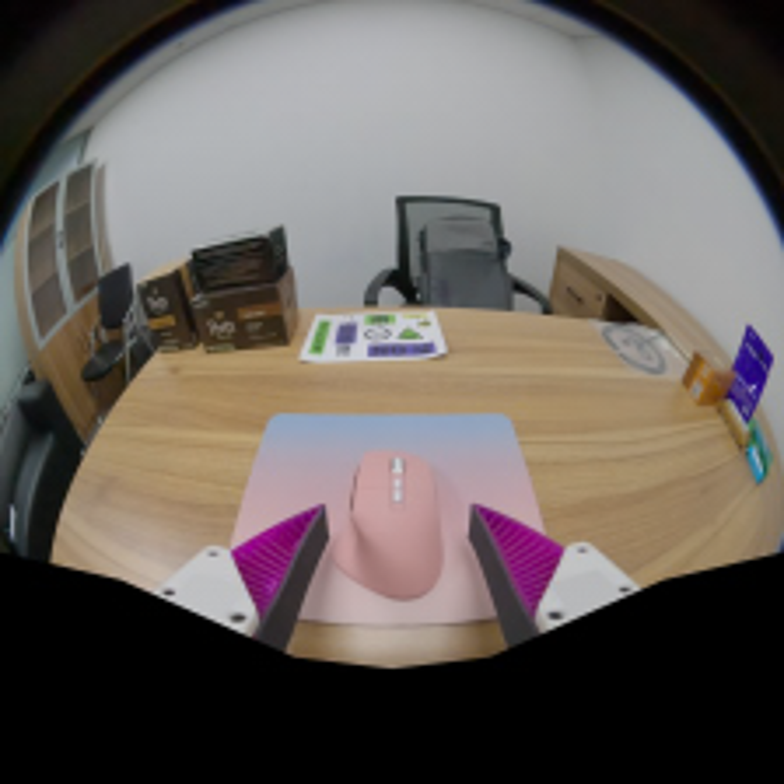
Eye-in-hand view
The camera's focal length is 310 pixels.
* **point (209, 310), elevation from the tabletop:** 7.4 centimeters.
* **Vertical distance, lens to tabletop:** 23.2 centimeters.
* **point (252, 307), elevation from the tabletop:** 6.8 centimeters.
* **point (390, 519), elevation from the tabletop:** 4.4 centimeters.
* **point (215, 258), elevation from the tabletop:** 14.8 centimeters.
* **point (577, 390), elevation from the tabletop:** 0.0 centimeters.
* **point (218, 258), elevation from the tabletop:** 14.7 centimeters.
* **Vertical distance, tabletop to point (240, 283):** 10.5 centimeters.
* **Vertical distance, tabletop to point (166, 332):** 4.0 centimeters.
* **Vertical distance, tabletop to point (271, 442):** 0.0 centimeters.
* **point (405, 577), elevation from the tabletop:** 2.2 centimeters.
